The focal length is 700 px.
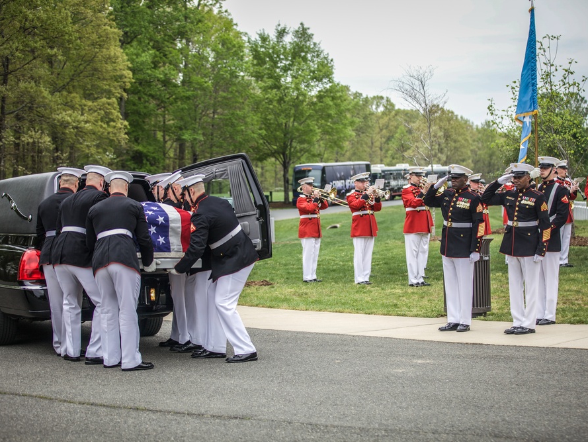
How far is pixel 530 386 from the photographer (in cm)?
588

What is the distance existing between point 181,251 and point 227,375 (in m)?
1.70

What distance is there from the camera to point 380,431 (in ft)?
15.7

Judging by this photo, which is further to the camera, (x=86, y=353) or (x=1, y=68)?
(x=1, y=68)

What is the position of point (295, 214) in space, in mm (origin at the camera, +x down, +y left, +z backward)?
(-388, -117, -41062)

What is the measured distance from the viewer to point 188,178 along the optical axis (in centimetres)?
758

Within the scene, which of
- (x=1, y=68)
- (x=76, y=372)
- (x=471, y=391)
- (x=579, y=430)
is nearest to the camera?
(x=579, y=430)

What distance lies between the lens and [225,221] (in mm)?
7359

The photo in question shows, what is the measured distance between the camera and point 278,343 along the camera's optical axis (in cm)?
820

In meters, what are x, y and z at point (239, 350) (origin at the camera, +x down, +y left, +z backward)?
(1.34, 0.57, -7.25)

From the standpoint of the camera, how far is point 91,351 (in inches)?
292

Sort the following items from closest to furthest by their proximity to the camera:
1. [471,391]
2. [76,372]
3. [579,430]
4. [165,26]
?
[579,430]
[471,391]
[76,372]
[165,26]

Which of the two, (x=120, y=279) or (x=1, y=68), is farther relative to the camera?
(x=1, y=68)

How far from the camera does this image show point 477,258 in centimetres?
881

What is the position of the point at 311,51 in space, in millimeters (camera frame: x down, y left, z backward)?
(-12030, -1222, -49682)

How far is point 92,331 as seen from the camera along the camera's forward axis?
7.37m

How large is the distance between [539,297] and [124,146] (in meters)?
27.3

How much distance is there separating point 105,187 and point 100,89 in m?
23.4

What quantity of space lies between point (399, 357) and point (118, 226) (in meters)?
3.17

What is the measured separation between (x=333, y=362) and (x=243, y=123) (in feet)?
114

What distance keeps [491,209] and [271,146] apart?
16591 millimetres

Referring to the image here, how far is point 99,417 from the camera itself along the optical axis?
17.3 ft

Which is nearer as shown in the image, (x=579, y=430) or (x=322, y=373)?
(x=579, y=430)
